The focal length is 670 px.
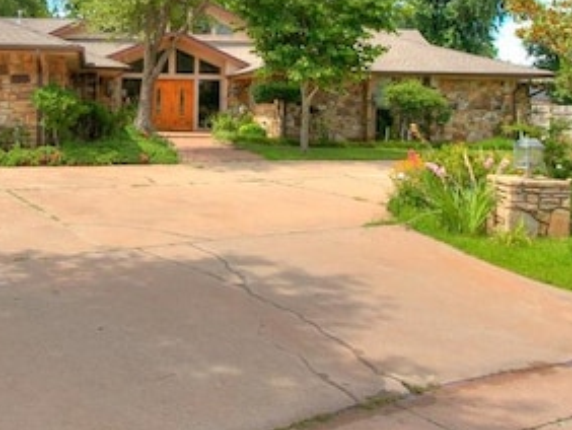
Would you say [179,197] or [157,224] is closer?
[157,224]

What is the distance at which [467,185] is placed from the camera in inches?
337

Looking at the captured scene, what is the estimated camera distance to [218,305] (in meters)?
5.10

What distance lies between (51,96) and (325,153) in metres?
7.95

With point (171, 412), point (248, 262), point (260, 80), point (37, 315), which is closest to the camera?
point (171, 412)

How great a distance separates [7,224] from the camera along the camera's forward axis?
23.6 feet

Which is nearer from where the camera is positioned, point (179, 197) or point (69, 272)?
point (69, 272)

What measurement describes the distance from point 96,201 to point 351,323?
5.03m

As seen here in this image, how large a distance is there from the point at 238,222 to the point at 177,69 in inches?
674

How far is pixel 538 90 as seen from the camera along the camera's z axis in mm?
30294

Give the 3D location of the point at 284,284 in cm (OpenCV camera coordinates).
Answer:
(-4, 55, 580)

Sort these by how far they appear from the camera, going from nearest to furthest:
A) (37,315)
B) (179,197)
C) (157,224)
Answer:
(37,315) < (157,224) < (179,197)

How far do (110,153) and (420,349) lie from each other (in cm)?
1043

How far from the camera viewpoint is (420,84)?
22.0 meters

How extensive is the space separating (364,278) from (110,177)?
667cm

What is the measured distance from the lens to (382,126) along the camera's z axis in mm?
22603

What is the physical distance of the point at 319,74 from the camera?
17.2 meters

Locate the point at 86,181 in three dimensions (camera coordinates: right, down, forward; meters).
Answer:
(-3.33, -0.54, 10.87)

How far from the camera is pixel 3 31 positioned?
44.4ft

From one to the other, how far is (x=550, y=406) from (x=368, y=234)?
3.91 meters

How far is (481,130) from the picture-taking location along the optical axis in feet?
76.7

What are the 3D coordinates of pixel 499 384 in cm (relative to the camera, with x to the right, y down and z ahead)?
(117, 93, 440)

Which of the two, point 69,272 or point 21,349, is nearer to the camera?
point 21,349
